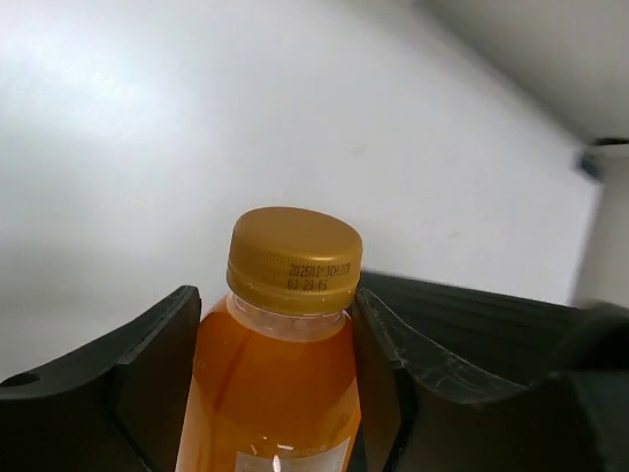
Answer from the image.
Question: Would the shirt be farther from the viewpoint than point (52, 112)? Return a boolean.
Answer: not in view

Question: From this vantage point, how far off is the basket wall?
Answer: not in view

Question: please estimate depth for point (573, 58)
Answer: around 56.7 cm

